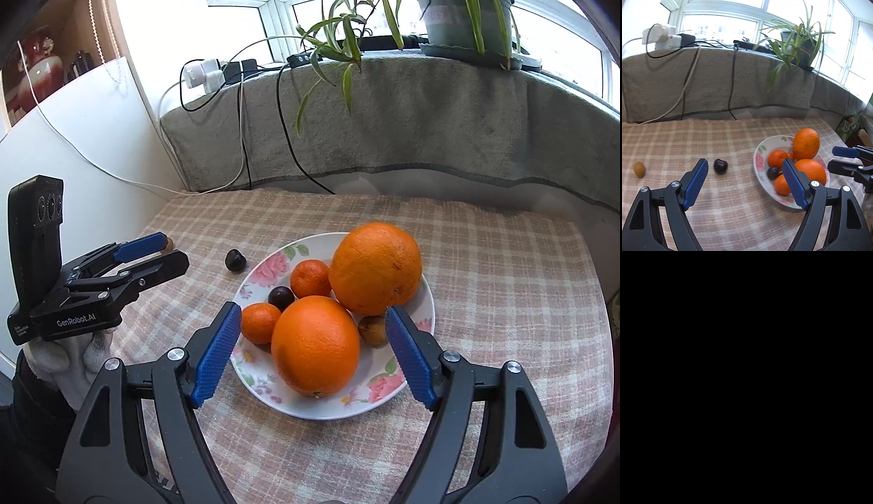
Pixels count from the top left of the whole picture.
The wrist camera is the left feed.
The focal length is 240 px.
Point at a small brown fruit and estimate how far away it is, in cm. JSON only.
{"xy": [371, 329], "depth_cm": 17.5}
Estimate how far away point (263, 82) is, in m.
0.284
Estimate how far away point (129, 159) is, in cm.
38.1
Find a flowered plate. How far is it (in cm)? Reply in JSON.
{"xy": [381, 386], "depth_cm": 14.3}
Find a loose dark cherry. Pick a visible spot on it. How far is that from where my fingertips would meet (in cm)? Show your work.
Where the fingertips would meet: at (314, 311), depth ≈ 12.9 cm
Loose dark cherry: at (235, 261), depth ≈ 28.2 cm
Ahead = object depth − fingertip depth = 28.2 − 12.9 = 15.3 cm
Right of the fingertips ≈ -9.4 cm
Down from the fingertips ≈ -1.7 cm
Straight-line distance = √(ahead² + right² + down²) = √(15.3² + (-9.4)² + (-1.7)²) = 18.0 cm
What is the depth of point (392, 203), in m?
0.316
